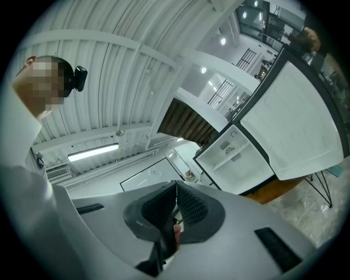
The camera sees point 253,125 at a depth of 1 ft.
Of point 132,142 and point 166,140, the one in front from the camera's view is point 132,142.
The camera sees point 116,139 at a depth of 7 ft.
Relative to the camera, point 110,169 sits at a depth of 8 ft.
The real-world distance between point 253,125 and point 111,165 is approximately 12 ft.
